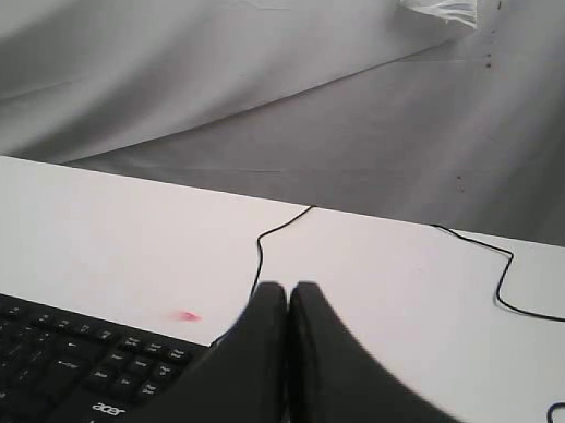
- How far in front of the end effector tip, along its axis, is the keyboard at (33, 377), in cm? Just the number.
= 20.7
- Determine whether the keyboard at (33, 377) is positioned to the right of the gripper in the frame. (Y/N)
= N
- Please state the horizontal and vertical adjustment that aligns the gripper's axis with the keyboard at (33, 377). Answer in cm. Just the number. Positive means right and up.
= [-16.9, -17.2]
